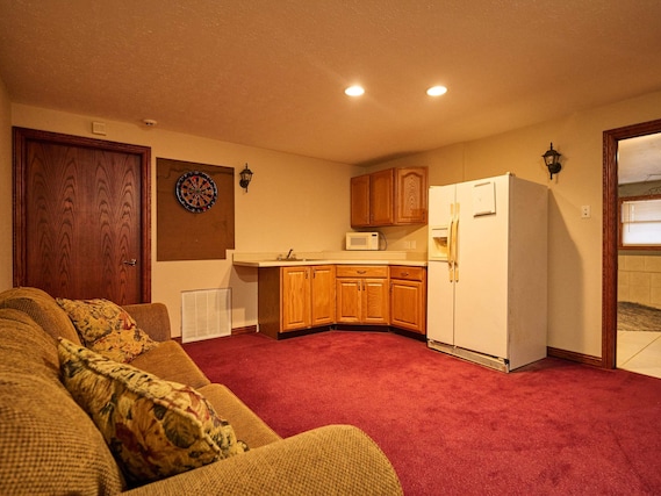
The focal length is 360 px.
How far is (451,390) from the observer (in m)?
2.60

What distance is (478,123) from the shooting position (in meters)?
3.52

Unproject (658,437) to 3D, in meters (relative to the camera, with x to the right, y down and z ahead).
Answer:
(1.82, 1.05, 1.98)

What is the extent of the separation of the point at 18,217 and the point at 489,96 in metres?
4.09

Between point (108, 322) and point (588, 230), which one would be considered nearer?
point (108, 322)

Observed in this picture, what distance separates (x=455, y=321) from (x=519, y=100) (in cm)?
200

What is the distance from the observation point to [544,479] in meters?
1.63

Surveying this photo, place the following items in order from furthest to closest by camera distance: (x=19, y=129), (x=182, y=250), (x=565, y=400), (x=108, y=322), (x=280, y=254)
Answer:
(x=280, y=254), (x=182, y=250), (x=19, y=129), (x=565, y=400), (x=108, y=322)

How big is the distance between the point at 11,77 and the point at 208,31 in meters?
1.70

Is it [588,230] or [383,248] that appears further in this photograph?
[383,248]

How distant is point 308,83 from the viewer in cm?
267

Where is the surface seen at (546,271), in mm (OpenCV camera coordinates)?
(2070, 222, 3420)

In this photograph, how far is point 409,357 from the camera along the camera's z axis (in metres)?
3.37

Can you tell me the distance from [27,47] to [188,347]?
9.07 feet

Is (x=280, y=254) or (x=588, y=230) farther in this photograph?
(x=280, y=254)

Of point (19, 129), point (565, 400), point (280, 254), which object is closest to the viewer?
point (565, 400)

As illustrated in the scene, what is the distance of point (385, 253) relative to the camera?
469cm

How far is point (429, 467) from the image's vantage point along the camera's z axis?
1721mm

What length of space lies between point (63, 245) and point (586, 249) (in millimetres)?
4784

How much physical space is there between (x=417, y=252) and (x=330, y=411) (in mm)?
2829

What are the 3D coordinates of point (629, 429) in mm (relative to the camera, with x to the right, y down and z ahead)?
(1730, 1049, 2066)

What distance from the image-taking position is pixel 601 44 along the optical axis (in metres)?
2.15

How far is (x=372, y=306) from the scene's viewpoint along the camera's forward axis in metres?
4.33
